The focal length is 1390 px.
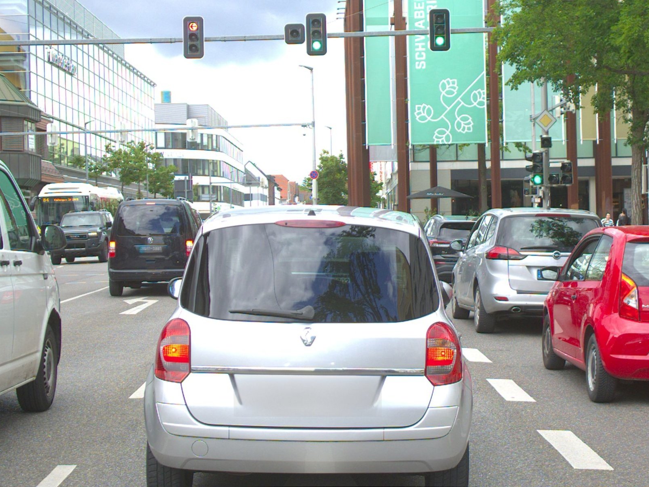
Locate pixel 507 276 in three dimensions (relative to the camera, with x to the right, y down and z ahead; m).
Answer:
(2.31, 0.41, 17.49)

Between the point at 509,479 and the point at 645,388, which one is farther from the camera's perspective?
the point at 645,388

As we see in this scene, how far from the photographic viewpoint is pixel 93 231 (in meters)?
49.5

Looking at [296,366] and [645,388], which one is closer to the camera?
[296,366]

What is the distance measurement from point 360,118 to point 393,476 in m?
72.2

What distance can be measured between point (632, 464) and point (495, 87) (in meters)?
57.0

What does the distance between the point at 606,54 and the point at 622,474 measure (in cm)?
1751

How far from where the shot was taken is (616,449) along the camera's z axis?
935cm

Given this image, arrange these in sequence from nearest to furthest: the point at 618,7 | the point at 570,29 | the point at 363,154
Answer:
the point at 618,7 → the point at 570,29 → the point at 363,154

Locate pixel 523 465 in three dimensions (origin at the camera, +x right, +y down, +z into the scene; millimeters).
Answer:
(1232, 1367, 8608)

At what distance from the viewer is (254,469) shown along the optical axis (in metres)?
6.67

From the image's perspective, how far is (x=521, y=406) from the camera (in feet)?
36.8

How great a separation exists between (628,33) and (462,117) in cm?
4215

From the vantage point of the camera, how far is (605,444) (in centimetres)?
946

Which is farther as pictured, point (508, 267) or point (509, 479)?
point (508, 267)

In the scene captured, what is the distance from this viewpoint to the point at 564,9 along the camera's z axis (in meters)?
25.6

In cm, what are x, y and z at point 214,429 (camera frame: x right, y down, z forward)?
(-53, 89, 668)

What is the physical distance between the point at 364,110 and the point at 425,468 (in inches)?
2535

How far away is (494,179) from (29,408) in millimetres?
61544

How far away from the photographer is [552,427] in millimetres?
10221

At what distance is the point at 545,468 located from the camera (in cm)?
848

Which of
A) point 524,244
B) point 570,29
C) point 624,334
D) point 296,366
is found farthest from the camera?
point 570,29

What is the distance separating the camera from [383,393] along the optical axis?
264 inches
